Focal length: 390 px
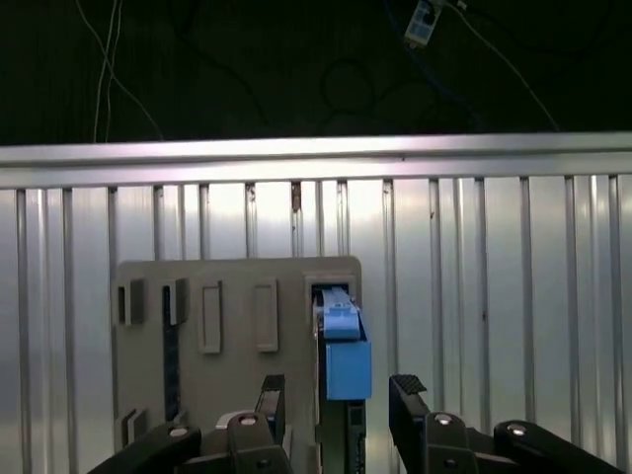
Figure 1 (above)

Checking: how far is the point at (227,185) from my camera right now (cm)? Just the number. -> 33.9
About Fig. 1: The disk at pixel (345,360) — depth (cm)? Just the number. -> 17.9
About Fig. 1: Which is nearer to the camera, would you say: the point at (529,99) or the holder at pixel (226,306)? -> holder at pixel (226,306)
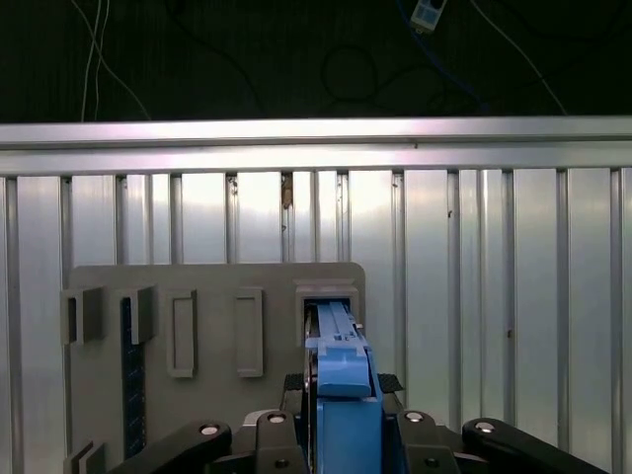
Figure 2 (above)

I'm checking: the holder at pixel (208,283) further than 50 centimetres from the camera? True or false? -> false
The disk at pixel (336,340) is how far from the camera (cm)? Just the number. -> 15.2
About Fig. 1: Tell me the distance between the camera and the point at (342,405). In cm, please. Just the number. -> 18.2
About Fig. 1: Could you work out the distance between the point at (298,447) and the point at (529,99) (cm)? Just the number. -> 122.5
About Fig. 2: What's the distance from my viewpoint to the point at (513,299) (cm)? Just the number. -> 28.5
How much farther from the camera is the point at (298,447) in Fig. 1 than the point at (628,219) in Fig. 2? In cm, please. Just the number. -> 4.5
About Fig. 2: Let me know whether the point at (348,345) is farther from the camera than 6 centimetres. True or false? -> true
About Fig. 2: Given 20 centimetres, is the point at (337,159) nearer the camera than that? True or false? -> false
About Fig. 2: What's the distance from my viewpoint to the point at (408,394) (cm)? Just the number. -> 28.2
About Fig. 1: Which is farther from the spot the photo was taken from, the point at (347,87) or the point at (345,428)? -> point at (347,87)
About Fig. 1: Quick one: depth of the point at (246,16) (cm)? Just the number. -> 115.9
